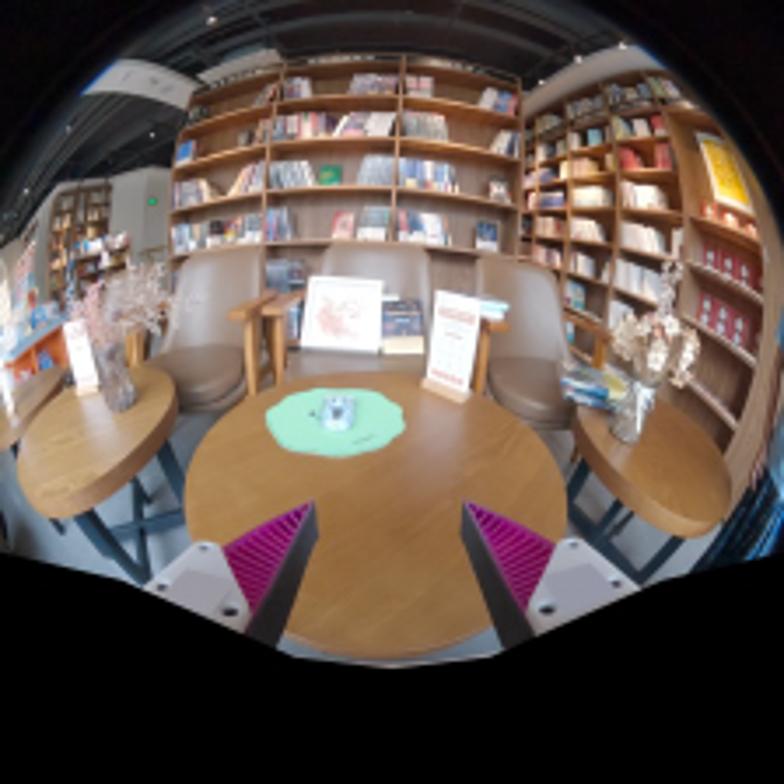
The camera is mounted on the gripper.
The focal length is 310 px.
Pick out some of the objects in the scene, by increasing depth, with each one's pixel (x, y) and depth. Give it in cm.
round wooden side table: [390, 572], 29.5 cm
glass vase: [631, 411], 50.1 cm
green placemat: [292, 421], 53.1 cm
white sign stand: [456, 316], 59.3 cm
brown leather chair: [211, 351], 107.3 cm
white framed picture: [341, 313], 113.3 cm
book: [400, 320], 113.8 cm
brown leather chair: [523, 365], 114.2 cm
brown leather chair: [404, 271], 118.8 cm
book: [330, 173], 175.9 cm
book: [344, 218], 198.5 cm

